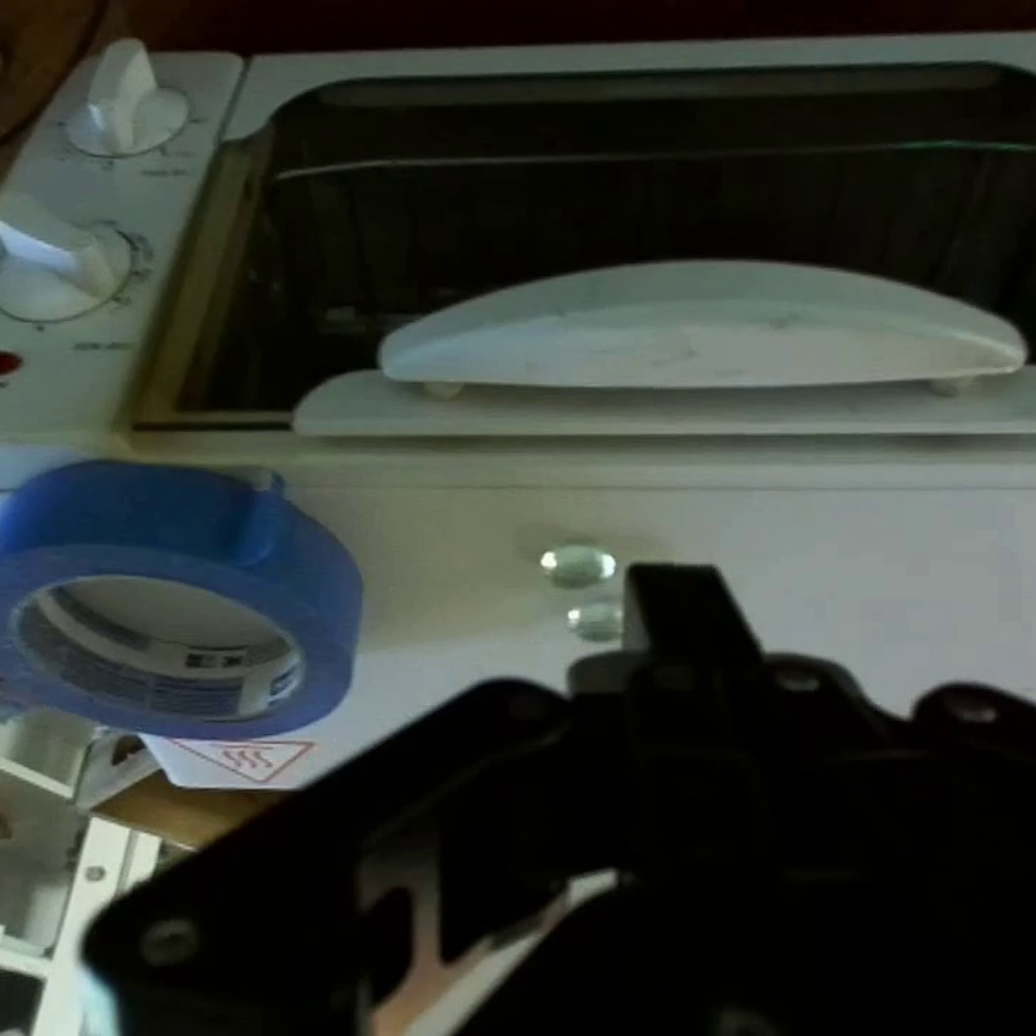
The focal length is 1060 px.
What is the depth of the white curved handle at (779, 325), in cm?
24.1
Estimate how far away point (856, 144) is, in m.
0.338
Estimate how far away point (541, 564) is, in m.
0.296
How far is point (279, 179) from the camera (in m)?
0.350
